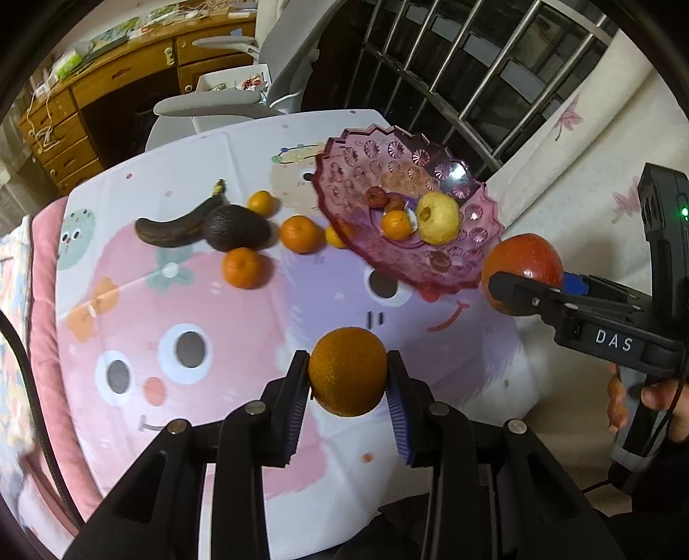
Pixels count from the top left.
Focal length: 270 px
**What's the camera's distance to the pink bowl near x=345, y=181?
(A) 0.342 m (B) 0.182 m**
A

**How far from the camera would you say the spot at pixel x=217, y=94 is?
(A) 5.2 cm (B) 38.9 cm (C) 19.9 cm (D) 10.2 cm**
B

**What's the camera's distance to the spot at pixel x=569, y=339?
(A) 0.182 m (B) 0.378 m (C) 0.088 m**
C

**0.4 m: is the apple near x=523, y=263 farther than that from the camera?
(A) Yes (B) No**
B

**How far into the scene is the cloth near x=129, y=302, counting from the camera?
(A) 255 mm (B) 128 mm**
A

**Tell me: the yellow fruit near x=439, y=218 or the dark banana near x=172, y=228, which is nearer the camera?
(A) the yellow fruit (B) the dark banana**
B

